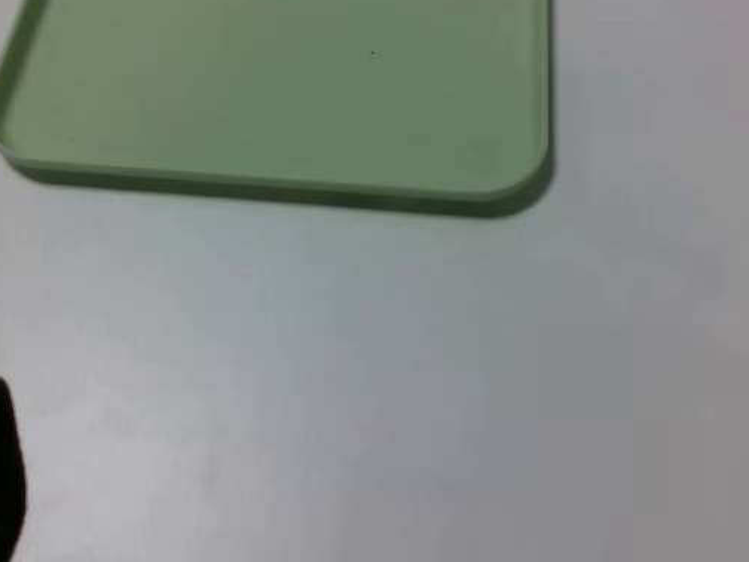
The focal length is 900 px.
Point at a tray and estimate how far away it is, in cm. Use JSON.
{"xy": [275, 28], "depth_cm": 45.4}
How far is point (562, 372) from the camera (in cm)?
36.4
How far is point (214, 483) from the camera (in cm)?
34.4
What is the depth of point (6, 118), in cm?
42.8
